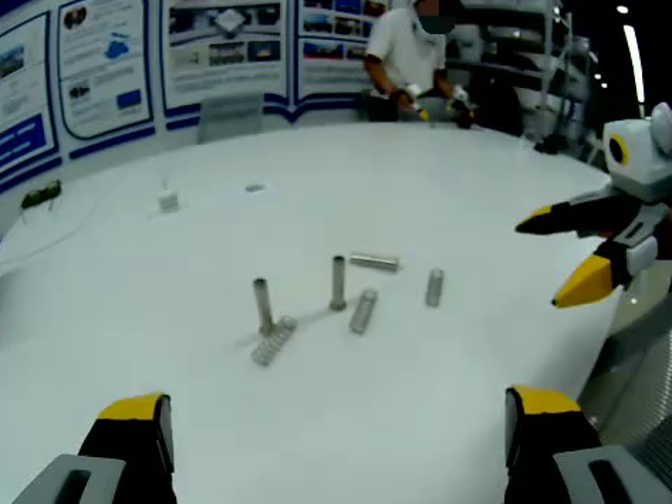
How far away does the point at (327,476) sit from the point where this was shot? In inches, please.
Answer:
~6.2 in
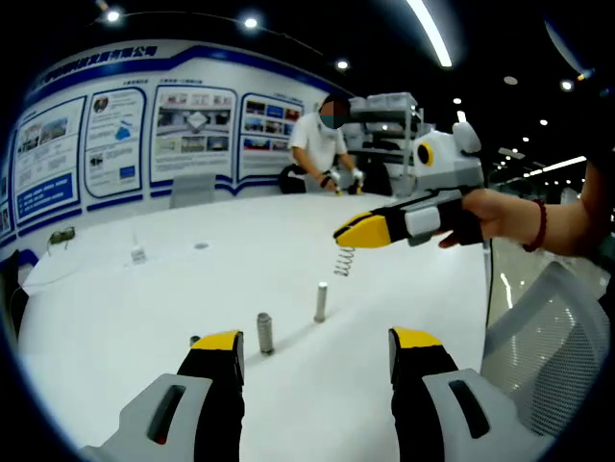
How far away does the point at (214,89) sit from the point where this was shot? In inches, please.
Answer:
~63.3 in
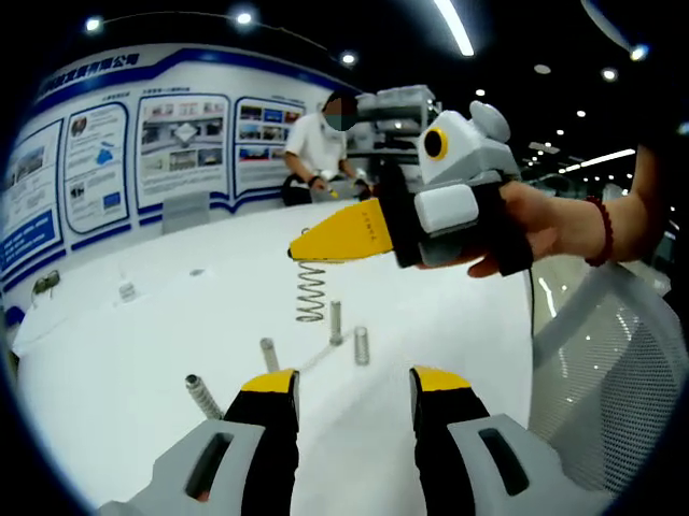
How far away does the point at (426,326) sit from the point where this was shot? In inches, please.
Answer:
~11.3 in
